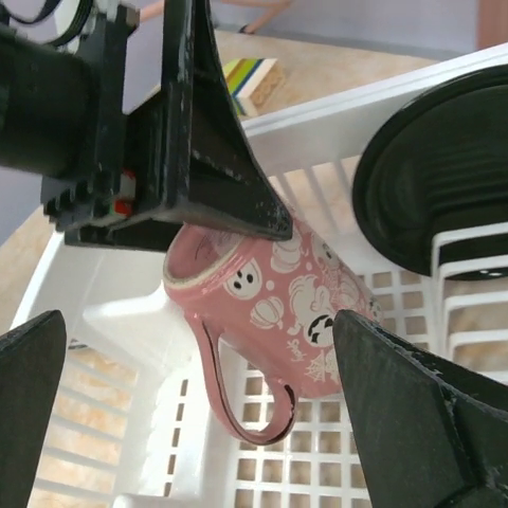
Operator: From the wrist camera, does the black plate @ (x=504, y=159) show up left or right of the gripper?
Robot: right
Operator: Distance of the black plate @ (x=504, y=159) from the lens?
Robot: It's about 25.7 centimeters away.
